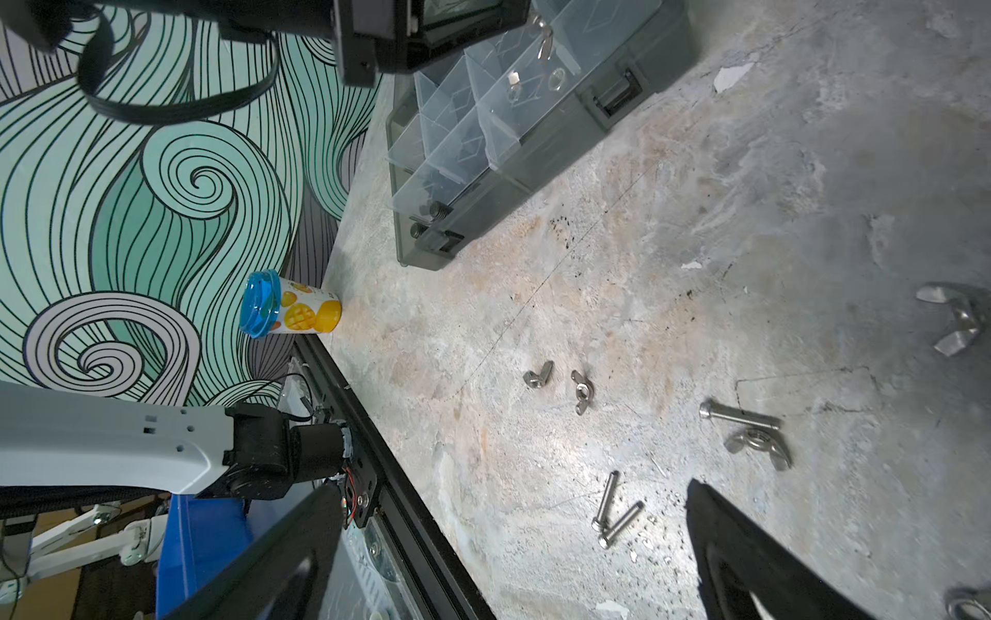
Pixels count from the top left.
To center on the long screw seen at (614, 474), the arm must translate right.
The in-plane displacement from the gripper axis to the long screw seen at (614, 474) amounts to 7 centimeters right and 10 centimeters down.
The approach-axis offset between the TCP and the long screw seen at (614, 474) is 9 centimeters.
